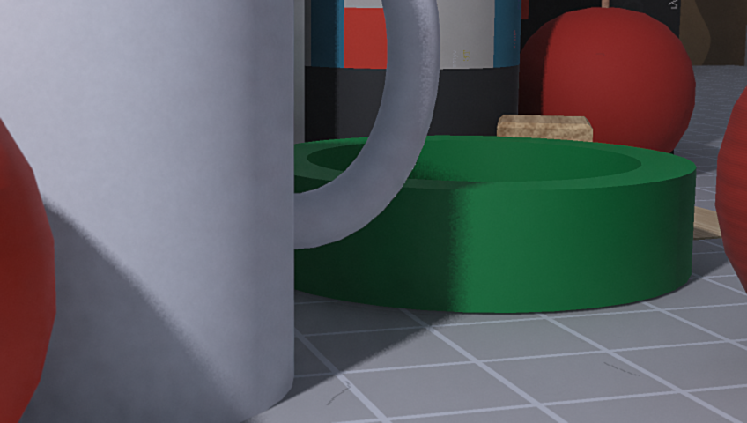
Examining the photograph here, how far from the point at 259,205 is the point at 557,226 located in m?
0.082

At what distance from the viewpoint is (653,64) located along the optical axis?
41.6 centimetres

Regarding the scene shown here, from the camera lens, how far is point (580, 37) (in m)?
0.421

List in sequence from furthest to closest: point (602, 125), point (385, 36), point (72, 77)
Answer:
point (602, 125)
point (385, 36)
point (72, 77)

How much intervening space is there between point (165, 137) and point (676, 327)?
0.116 metres

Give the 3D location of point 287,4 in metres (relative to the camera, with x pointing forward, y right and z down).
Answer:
(0.193, -0.013, -0.031)

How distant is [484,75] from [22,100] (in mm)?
231

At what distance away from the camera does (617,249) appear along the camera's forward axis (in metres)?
0.257

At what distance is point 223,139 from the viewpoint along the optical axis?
179 millimetres

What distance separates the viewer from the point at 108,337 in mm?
173

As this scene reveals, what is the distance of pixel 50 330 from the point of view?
142 millimetres

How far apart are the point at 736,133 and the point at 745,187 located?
10mm

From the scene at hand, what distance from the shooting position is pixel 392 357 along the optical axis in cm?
22.2

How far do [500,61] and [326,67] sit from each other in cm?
5.2

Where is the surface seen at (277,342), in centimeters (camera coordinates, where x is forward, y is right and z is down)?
(19.6, -1.4, 2.0)

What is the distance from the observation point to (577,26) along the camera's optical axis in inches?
16.70

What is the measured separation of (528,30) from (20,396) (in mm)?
389

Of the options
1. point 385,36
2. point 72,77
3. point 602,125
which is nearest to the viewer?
point 72,77

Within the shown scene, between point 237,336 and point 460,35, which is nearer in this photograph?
point 237,336

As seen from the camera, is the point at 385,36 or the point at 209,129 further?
the point at 385,36

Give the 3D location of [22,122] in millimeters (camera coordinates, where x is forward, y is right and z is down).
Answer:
(165, -45, -11)

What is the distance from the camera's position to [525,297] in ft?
0.827

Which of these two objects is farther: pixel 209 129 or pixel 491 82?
pixel 491 82
